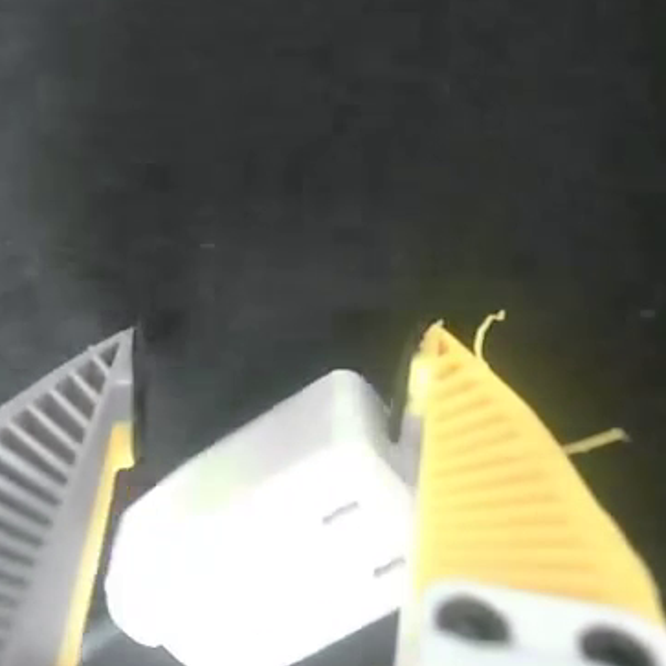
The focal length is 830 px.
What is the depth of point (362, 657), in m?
0.152
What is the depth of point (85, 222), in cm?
12.3
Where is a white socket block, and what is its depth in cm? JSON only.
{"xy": [272, 555], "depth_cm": 11.8}
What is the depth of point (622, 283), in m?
0.128
